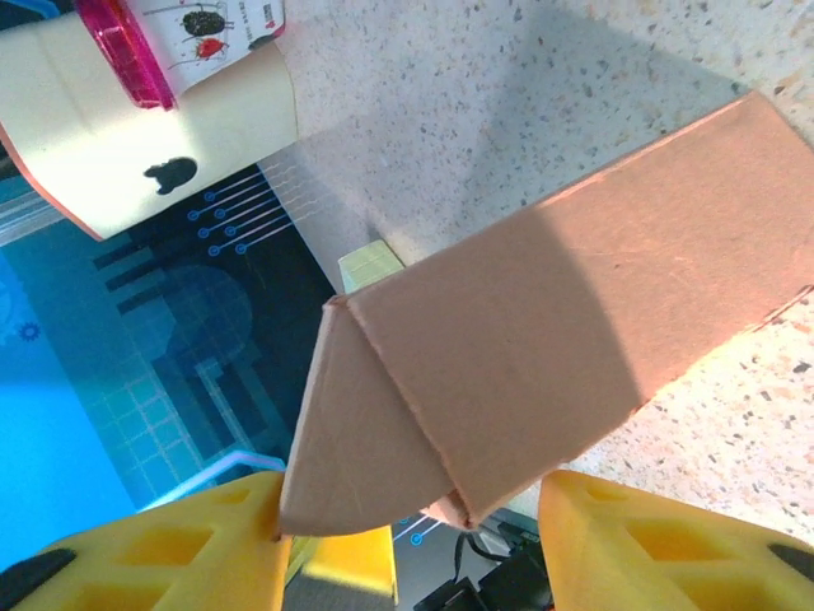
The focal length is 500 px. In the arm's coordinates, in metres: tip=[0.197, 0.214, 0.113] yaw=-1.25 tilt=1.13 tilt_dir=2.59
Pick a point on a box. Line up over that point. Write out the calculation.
Box: at (471, 372)
Spot straight below the gripper: (784, 246)
Gap right in the image ≈ -0.010 m
Gap up in the image ≈ 0.018 m (measured in the arm's xy plane; from this camera angle, the point appears below the landing spot)
Image right, in the arm's axes = (cos(yaw), sin(yaw)) = (cos(-1.25), sin(-1.25)) = (0.315, -0.949)
Image up, in the arm's axes = (-sin(yaw), cos(yaw)) = (0.949, 0.315)
Move = gap right * image right + gap up * image up = -0.010 * (0.315, -0.949) + 0.018 * (0.949, 0.315) = (0.014, 0.015) m
Goal = tip + move = (0.197, 0.214) + (0.014, 0.015) = (0.211, 0.229) m
Length of the move = sqrt(0.014^2 + 0.015^2) = 0.021 m
Lined up before moving (within 0.02 m)? 0.021 >= 0.02, so no
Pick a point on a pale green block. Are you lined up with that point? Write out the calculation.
Pale green block: at (374, 261)
Spot straight below the gripper: (784, 246)
Gap right in the image ≈ -0.190 m
Gap up in the image ≈ -0.230 m
Image right, in the arm's axes = (cos(yaw), sin(yaw)) = (cos(-1.25), sin(-1.25)) = (0.315, -0.949)
Image up, in the arm's axes = (-sin(yaw), cos(yaw)) = (0.949, 0.315)
Move = gap right * image right + gap up * image up = -0.190 * (0.315, -0.949) + (-0.230) * (0.949, 0.315) = (-0.278, 0.108) m
Goal = tip + move = (0.197, 0.214) + (-0.278, 0.108) = (-0.081, 0.322) m
Length of the move = sqrt((-0.278)^2 + 0.108^2) = 0.298 m
Lined up (within 0.02 m)? 0.298 >= 0.02, so no
